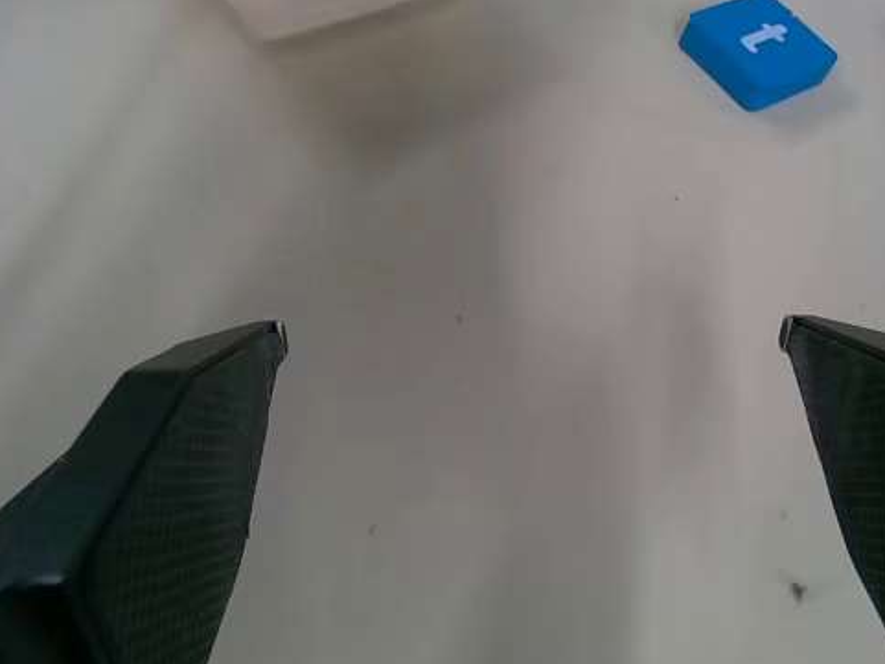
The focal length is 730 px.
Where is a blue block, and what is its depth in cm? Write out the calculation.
Position in the image: (764, 57)
Opposite edges: (714, 6), (799, 91)
Size in pixels = √((799 - 714)² + (91 - 6)²) = 120 px
Physical size ≈ 3.4 cm
Depth = focal length · physical size / size in pixels = 730 · 3.4 / 120 = 20.7 cm
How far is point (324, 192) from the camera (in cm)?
16.5
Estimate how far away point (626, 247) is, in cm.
16.8
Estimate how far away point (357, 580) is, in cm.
12.1
